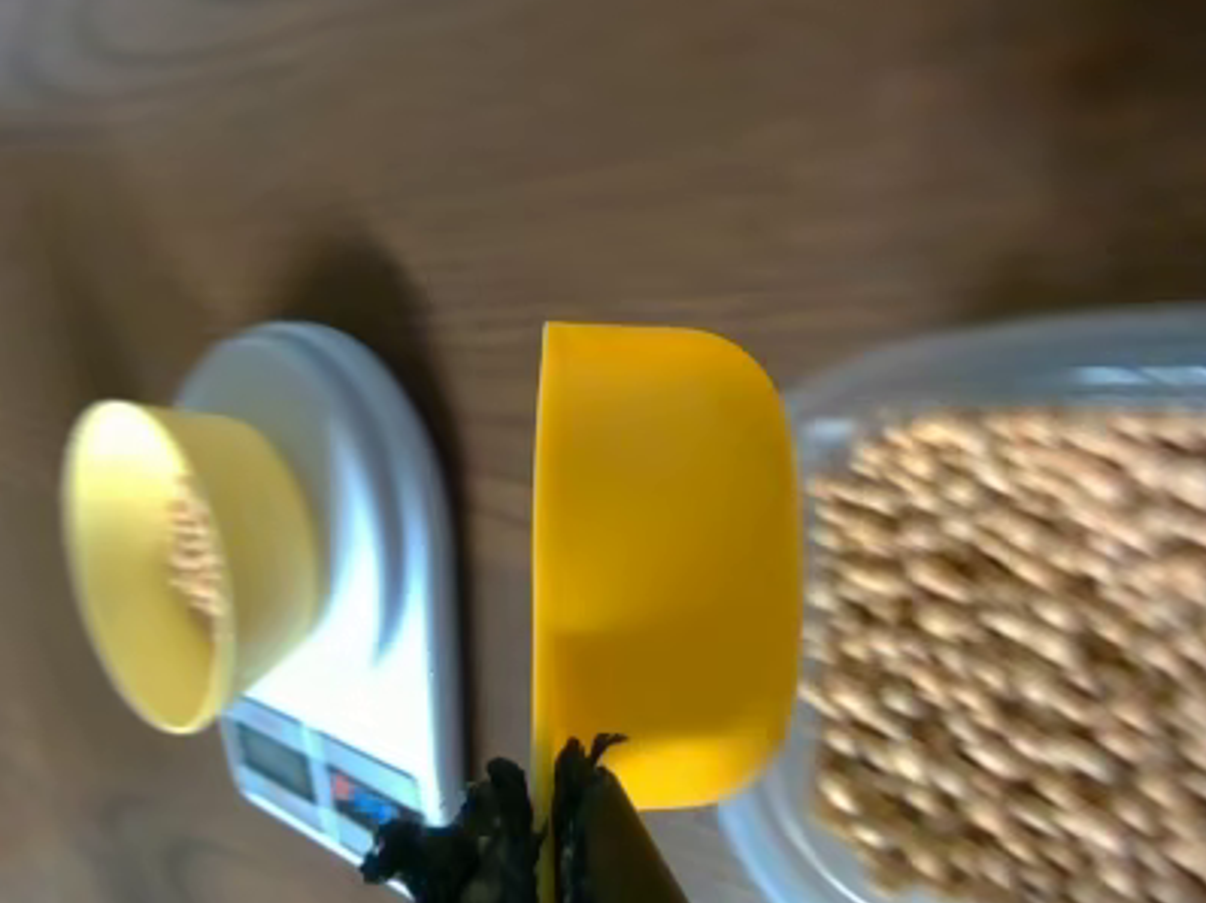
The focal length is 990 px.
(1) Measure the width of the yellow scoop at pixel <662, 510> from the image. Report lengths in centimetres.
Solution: approx. 3.2cm
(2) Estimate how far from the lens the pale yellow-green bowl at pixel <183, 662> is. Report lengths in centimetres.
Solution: approx. 38.1cm
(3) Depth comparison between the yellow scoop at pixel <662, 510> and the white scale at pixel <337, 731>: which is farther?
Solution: the white scale
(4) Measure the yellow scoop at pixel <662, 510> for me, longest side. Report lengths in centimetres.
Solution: approx. 6.0cm
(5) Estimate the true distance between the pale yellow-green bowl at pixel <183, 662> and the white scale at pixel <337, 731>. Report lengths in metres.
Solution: approx. 0.066m
